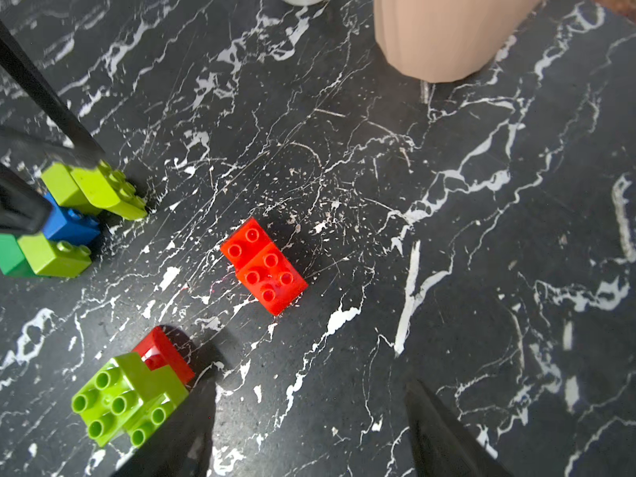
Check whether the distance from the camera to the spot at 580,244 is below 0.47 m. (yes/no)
yes

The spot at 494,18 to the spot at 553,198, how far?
0.131 m

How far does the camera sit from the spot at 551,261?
0.204 m

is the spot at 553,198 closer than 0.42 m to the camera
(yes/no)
yes

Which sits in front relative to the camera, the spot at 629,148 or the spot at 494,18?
the spot at 494,18

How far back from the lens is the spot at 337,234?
0.217 m

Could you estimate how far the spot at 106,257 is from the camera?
0.223 m

